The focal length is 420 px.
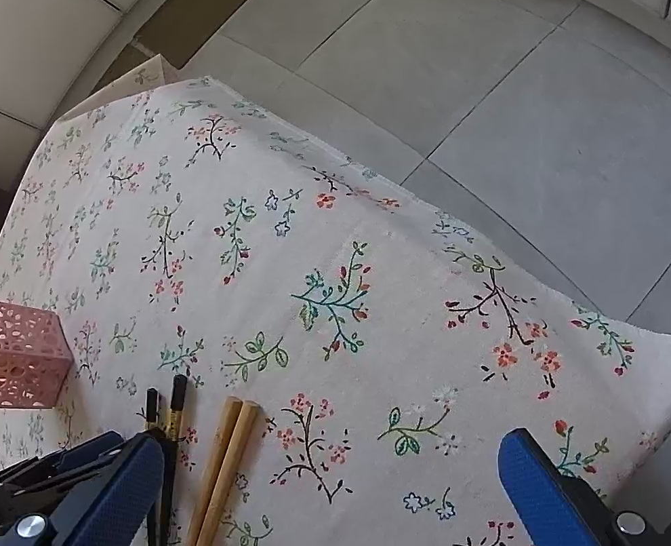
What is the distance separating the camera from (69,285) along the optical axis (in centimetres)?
33.6

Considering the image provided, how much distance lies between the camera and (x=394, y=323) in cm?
19.1

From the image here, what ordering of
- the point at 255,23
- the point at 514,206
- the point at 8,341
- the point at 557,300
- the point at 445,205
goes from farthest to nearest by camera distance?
the point at 255,23 > the point at 445,205 > the point at 514,206 > the point at 8,341 > the point at 557,300

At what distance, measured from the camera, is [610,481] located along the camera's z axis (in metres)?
0.132

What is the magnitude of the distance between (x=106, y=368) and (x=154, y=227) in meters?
0.115

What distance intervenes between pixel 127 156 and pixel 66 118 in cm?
21.9

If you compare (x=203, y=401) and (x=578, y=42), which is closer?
(x=203, y=401)

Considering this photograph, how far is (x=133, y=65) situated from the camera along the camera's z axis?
36.21 inches

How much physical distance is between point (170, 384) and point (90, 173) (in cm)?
26.0

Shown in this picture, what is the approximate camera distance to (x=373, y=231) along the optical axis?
8.18 inches

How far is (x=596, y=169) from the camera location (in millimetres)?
404

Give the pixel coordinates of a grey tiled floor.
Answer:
(543,111)

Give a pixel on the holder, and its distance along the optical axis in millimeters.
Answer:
[21,355], 264 millimeters

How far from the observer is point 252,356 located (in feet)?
0.733

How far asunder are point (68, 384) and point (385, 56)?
22.99 inches

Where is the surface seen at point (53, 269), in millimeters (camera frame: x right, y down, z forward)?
(-288, -12, 360)

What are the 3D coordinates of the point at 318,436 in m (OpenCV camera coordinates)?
(-0.008, 0.080, 0.195)

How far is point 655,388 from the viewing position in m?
0.145

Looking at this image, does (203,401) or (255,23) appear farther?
(255,23)
